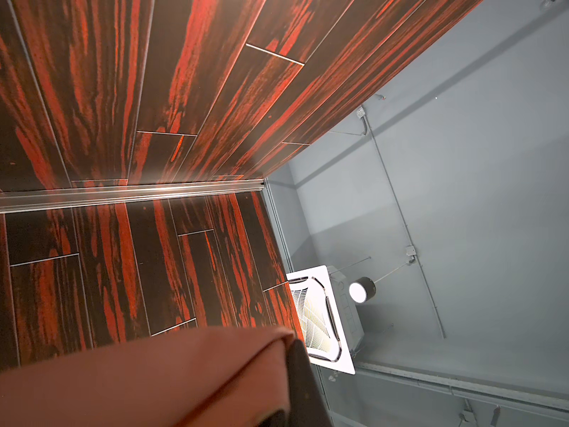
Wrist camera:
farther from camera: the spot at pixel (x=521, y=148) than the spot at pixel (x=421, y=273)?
No.
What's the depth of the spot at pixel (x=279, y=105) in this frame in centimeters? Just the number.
48.3
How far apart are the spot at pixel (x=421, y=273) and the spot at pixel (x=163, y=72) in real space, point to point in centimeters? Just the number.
280.4
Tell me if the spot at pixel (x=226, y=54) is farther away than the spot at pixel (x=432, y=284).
No.
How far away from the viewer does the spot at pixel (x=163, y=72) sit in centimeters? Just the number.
33.5
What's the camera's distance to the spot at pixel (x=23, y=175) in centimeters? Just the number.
46.9
